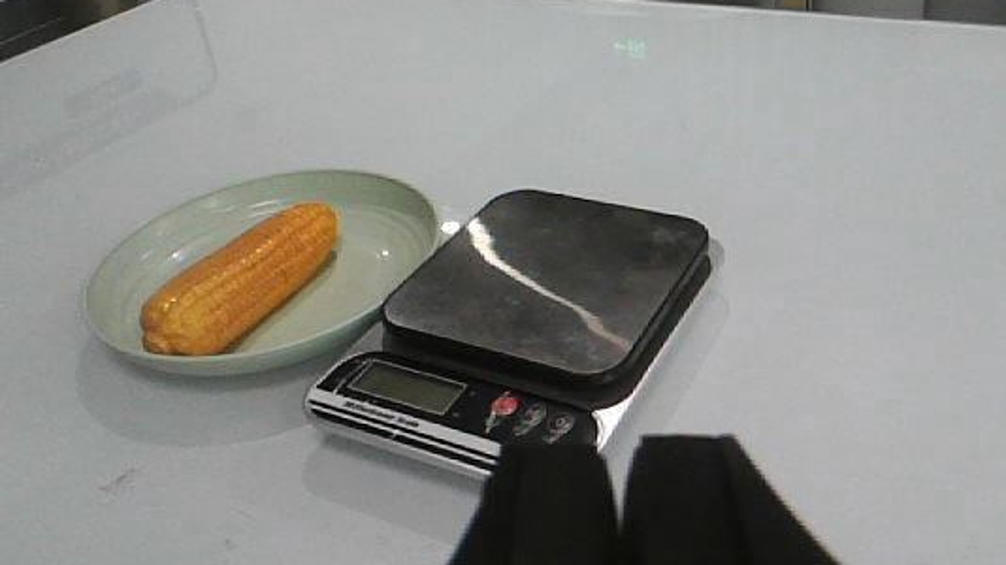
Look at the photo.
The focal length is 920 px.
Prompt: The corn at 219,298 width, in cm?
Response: about 4.5cm

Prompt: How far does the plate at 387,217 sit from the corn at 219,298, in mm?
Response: about 135mm

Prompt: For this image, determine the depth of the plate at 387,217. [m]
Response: about 0.595m

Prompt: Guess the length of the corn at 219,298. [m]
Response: about 0.127m

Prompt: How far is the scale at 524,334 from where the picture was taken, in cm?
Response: about 43.9cm

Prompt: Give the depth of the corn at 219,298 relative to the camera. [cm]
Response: about 48.4cm

